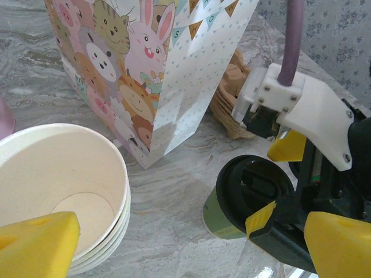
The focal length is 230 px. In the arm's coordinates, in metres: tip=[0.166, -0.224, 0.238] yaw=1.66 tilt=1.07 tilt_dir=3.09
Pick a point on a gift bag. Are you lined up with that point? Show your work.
Gift bag: pixel (151, 69)
Where the gripper would land if lowered straight down: (144, 271)
Offset right in the image ≈ -0.026 m (as if seen from straight overhead; perspective puts the point's pixel right of the landing spot)
Offset up in the image ≈ 0.135 m
Image right, in the arm's axes = (cos(yaw), sin(yaw)) = (cos(1.66), sin(1.66)) = (-0.089, 0.996)
Image up, in the arm's axes = (-sin(yaw), cos(yaw)) = (-0.996, -0.089)
Move = offset right * image right + offset up * image up = -0.026 * (-0.089, 0.996) + 0.135 * (-0.996, -0.089) = (-0.132, -0.038) m
Target = tip + move = (0.166, -0.224) + (-0.132, -0.038) = (0.034, -0.262) m
Length of the move = sqrt((-0.132)^2 + (-0.038)^2) = 0.137 m
Lined up (within 0.02 m)? 0.137 >= 0.02, so no
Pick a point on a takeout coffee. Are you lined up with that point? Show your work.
Takeout coffee: pixel (252, 188)
Where the gripper would land if lowered straight down: (144, 271)
Offset right in the image ≈ 0.088 m
Offset up in the image ≈ 0.065 m
Image right, in the arm's axes = (cos(yaw), sin(yaw)) = (cos(1.66), sin(1.66)) = (-0.089, 0.996)
Image up, in the arm's axes = (-sin(yaw), cos(yaw)) = (-0.996, -0.089)
Move = offset right * image right + offset up * image up = 0.088 * (-0.089, 0.996) + 0.065 * (-0.996, -0.089) = (-0.073, 0.082) m
Target = tip + move = (0.166, -0.224) + (-0.073, 0.082) = (0.093, -0.142) m
Length of the move = sqrt((-0.073)^2 + 0.082^2) = 0.110 m
Lined up (within 0.02 m)? 0.110 >= 0.02, so no
